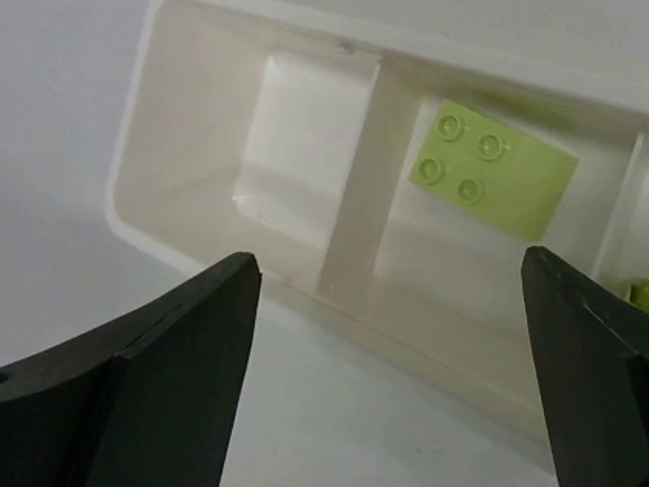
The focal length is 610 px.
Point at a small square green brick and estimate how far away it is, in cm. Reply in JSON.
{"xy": [478, 164], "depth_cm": 20.2}
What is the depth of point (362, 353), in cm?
18.6
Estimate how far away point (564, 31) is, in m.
0.216
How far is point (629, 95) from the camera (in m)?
0.147
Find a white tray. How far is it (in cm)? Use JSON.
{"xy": [278, 118], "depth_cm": 26.8}
